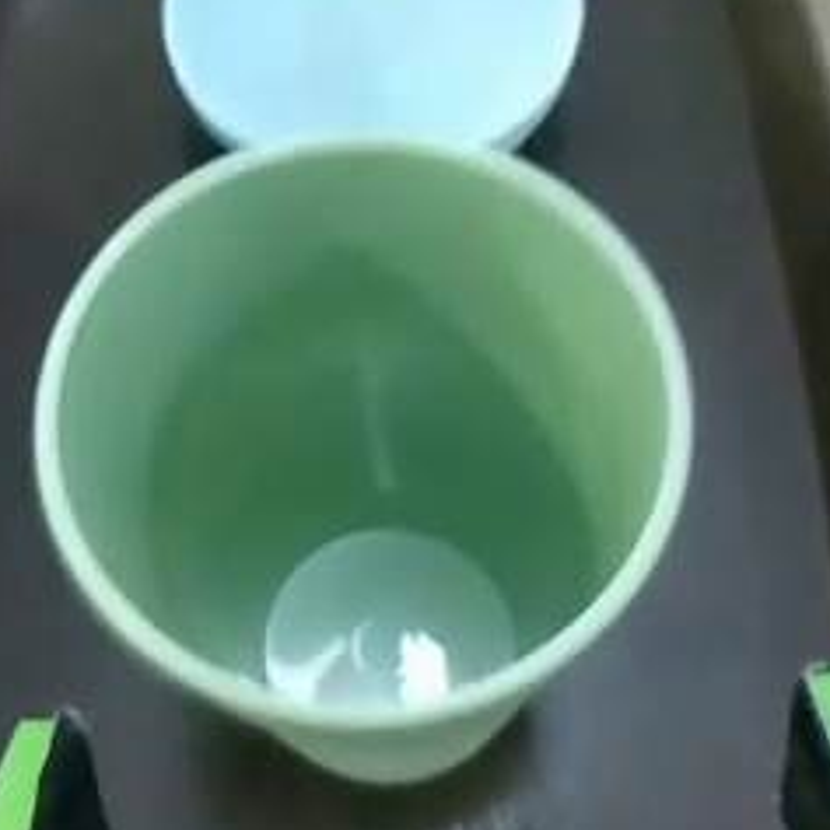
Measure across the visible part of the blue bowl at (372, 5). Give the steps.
True span ≈ 11.5 cm
Edges: (162, 1), (583, 1)
Span in pixels = 583 - 162 = 421 px
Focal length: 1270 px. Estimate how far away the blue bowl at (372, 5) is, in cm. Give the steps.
Depth = focal length × true span / span in pixels = 1270 × 11.5 / 421 = 34.7 cm
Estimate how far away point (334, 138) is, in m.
0.187
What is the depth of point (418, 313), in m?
0.226
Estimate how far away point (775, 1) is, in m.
0.379
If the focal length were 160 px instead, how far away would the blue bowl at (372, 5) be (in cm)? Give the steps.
Depth = focal length × true span / span in pixels = 160 × 11.5 / 421 = 4.4 cm
